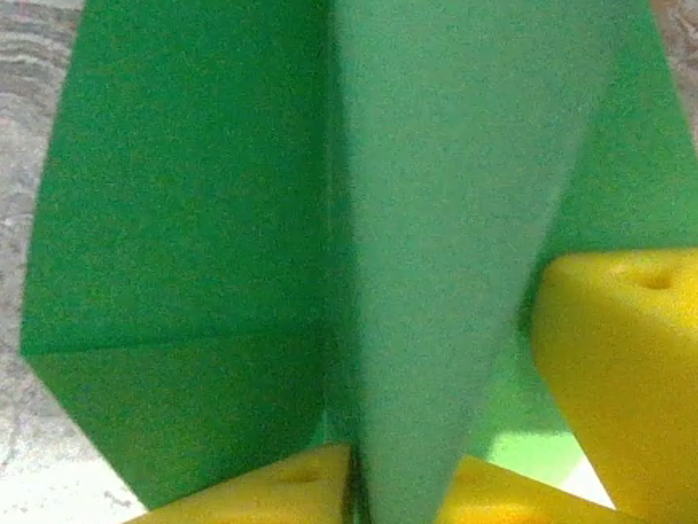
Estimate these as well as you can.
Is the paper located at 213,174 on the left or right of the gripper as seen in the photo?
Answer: left
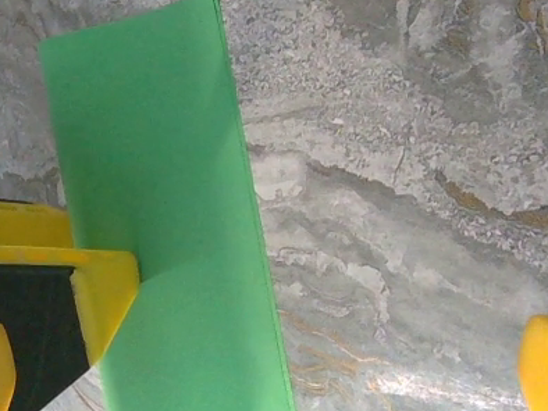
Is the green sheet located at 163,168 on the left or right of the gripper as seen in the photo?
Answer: left
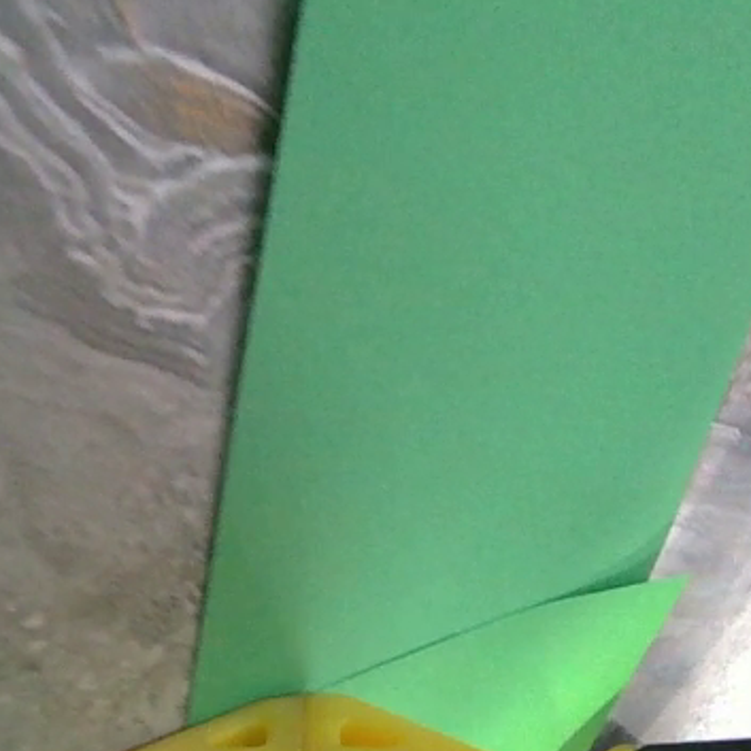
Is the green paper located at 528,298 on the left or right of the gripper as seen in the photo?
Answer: right
